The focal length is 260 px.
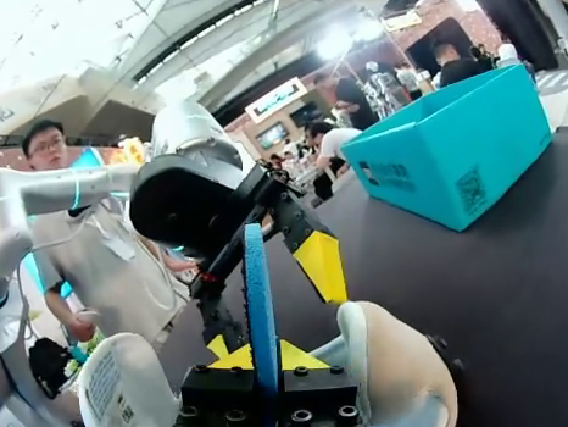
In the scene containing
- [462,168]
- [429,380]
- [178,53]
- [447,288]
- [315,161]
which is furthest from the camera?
[178,53]

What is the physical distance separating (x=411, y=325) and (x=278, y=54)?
7.056 m

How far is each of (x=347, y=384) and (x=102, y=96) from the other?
6.149m

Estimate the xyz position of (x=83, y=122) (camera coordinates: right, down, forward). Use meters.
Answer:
(-4.240, -2.164, 4.058)

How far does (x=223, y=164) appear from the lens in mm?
238

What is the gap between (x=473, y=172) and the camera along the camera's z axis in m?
0.245

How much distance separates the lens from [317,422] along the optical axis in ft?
0.185

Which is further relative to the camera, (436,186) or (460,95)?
(460,95)

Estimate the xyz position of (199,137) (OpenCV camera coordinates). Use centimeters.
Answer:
(-8.6, -8.1, 24.8)

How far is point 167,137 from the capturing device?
0.862 ft

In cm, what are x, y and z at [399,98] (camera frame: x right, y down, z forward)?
(208.5, -214.7, 401.1)

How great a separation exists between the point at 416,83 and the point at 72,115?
6.898m

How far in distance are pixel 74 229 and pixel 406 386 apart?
3.292 ft

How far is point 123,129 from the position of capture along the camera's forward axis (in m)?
5.253

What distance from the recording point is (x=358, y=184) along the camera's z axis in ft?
2.530

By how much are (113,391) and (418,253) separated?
330 millimetres

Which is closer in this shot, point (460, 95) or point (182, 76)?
point (460, 95)

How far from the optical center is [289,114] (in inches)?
258.21

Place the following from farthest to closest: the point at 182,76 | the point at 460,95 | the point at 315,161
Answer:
the point at 182,76, the point at 315,161, the point at 460,95

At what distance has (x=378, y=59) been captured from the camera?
4929mm

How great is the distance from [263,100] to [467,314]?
23.788 feet

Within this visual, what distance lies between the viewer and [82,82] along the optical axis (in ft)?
11.110

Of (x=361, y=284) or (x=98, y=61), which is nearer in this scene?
(x=361, y=284)
